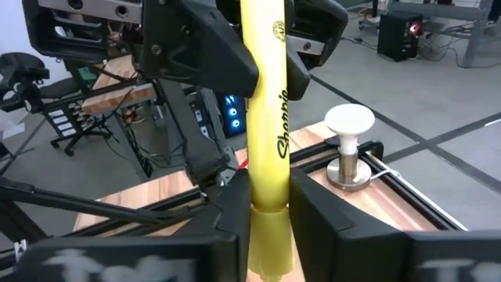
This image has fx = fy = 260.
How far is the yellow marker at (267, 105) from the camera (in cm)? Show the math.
Real size ≈ 1.5 cm
Endpoints: (249, 106), (287, 104)
Apparent size = √((287 - 249)² + (106 - 104)²) = 38 px
Depth = focal length × real size / apparent size = 260 × 1.5 / 38 = 10.3 cm
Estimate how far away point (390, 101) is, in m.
2.398
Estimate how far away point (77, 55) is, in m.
0.137
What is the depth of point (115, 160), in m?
2.414
